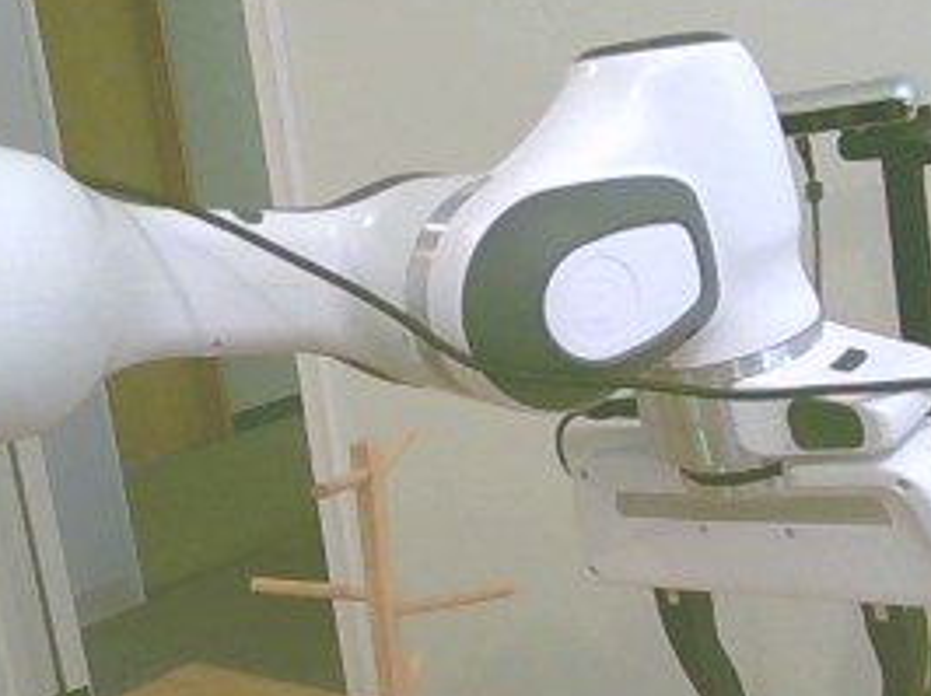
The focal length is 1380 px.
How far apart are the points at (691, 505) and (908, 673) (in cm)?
12.1
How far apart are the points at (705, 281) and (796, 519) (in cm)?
13.1
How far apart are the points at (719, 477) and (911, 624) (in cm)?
10.8
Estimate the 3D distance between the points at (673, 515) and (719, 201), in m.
0.16
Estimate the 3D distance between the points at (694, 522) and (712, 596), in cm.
5.5
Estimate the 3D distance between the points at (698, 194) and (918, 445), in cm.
13.6
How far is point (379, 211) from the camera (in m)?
0.59
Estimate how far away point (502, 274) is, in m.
0.50
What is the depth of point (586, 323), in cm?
51.1
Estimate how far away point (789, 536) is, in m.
0.61
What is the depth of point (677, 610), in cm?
68.3
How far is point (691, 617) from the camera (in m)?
0.68
